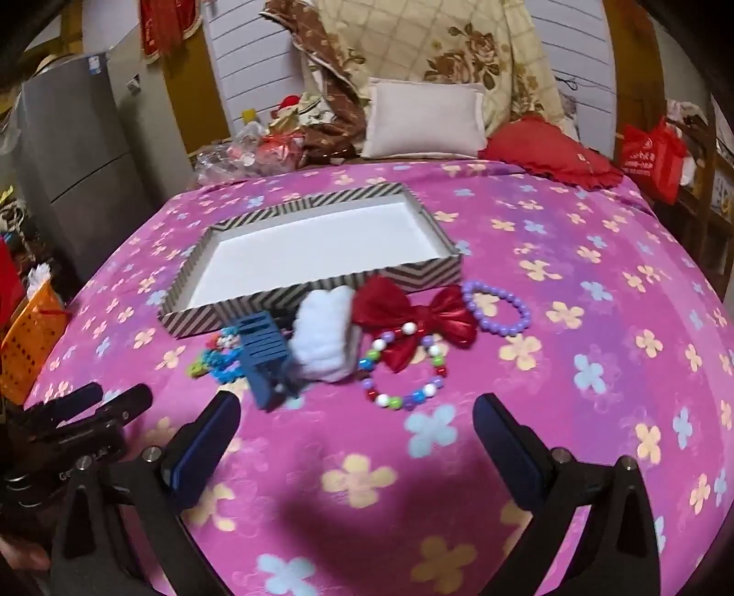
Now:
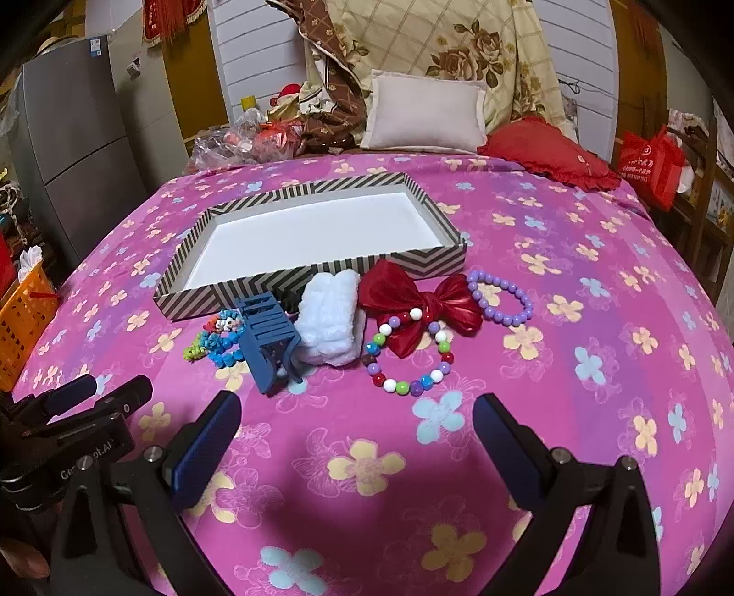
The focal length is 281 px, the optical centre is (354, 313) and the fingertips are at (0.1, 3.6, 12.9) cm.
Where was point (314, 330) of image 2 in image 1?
[308, 347]
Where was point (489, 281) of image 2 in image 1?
[486, 290]
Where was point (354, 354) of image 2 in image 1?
[347, 370]
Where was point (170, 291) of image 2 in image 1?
[173, 310]
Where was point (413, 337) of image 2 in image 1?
[407, 352]
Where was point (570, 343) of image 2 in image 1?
[570, 351]
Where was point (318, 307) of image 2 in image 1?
[313, 324]
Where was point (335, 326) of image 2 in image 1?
[329, 343]
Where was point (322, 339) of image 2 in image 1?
[315, 357]
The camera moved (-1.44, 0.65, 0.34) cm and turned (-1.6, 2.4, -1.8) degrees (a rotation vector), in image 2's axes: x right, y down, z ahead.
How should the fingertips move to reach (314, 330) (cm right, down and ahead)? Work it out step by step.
Match in image 1: (308, 347)
Lens distortion: small
Without the rotation = (308, 347) rotated by (1.6, -2.4, 1.8) degrees = (295, 338)
Disparity in x = 295 - 314 = -19 px
Pixels from centre = 295 - 354 = -59 px
Depth = (focal length * move right - pixels from centre * move ahead) / disparity = (281 * (-1.44) - (-59) * 0.34) / (-19) = (-404.64 - (-20.06)) / (-19) = -384.58 / (-19) = 20.2 cm
Right of the camera = (x - centre x) * depth / focal length = (314 - 354) * 20.2 / 281 = -2.9 cm
Down from the camera = (y - centre y) * depth / focal length = (330 - 313) * 20.2 / 281 = 1.2 cm
From the fingertips = (right, down, depth) - fingertips = (-2.9, 1.2, 20.2) - (0.1, 3.6, 12.9) = (-3.0, -2.4, 7.3) cm
Between the fingers? no
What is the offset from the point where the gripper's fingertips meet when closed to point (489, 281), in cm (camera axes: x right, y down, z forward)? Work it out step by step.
Match in image 1: (486, 290)
Lens distortion: too large to triangulate
Estimated depth ≈ 25.4 cm
Right of the camera ≈ 13.4 cm
Down from the camera ≈ -3.2 cm
From the fingertips = (right, down, depth) - fingertips = (13.4, -3.2, 25.4) - (0.1, 3.6, 12.9) = (13.3, -6.8, 12.5) cm
Between the fingers? no
